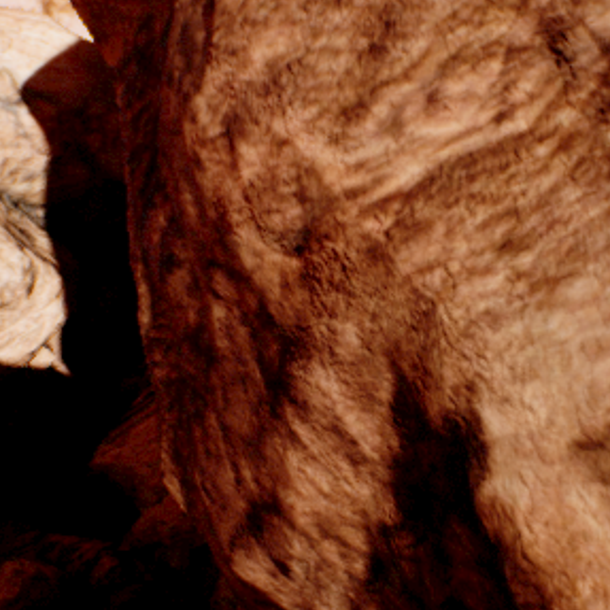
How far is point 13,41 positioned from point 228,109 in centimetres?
1100

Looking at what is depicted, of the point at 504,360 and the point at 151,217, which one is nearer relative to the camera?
the point at 504,360

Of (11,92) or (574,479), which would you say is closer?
(574,479)

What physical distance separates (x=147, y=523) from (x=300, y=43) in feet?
39.7

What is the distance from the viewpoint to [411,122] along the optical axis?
15.3 ft

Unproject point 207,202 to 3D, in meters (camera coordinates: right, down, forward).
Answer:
(-0.72, -0.79, 5.86)

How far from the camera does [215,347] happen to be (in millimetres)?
6523

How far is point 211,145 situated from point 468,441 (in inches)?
120

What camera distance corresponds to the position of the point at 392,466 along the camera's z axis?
5043mm

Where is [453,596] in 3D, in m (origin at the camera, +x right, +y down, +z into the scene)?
(1.06, 2.07, 4.53)

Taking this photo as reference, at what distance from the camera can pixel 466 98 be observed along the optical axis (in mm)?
4636

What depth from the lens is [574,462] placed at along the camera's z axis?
12.3 feet

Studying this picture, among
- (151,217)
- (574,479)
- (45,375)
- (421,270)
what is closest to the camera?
(574,479)

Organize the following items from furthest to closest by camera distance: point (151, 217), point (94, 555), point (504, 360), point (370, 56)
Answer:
point (94, 555), point (151, 217), point (370, 56), point (504, 360)

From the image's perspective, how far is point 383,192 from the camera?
178 inches

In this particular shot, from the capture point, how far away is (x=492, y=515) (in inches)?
160

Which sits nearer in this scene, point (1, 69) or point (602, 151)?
point (602, 151)

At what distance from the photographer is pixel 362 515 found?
5.44 m

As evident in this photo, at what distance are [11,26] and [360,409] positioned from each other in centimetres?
1306

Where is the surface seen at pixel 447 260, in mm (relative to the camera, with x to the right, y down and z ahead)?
(933, -272, 4292)

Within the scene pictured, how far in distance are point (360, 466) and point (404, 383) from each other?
0.96 m

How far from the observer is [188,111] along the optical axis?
5.90 m

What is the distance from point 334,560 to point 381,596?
51 centimetres
